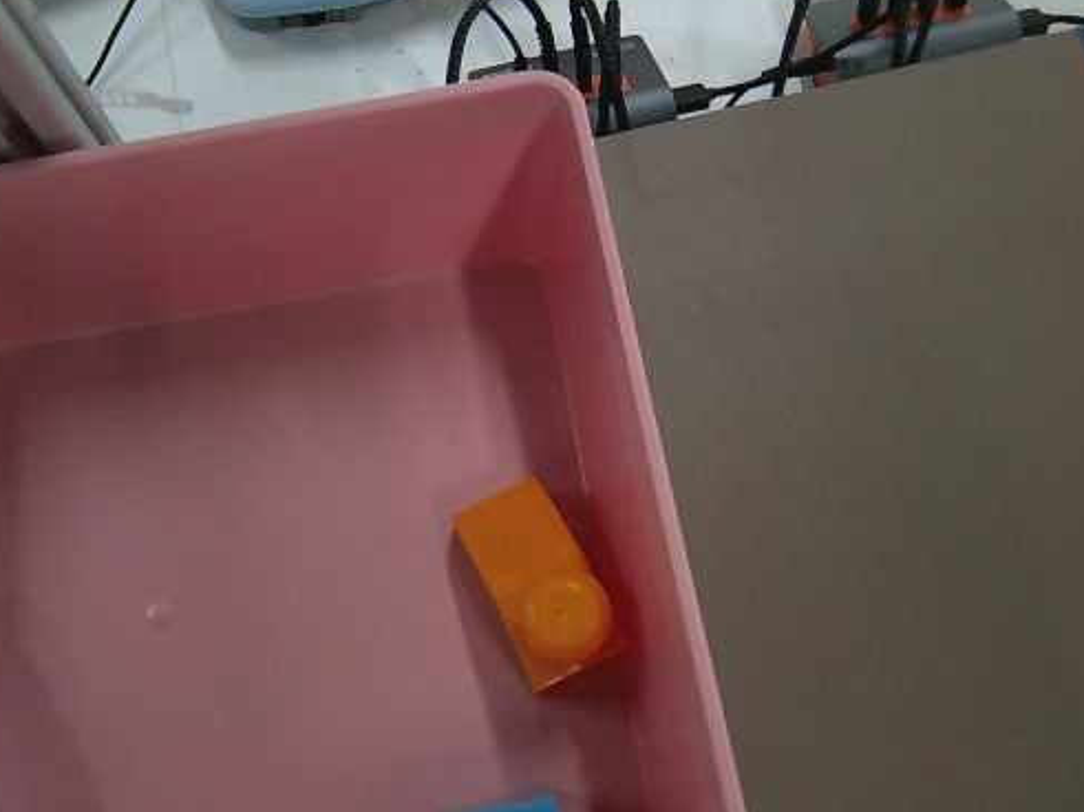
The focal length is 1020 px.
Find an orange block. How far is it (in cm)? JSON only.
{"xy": [546, 592], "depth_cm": 29.0}
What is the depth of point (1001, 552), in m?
0.342
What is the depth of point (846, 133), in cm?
40.1
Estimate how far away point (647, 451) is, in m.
0.255
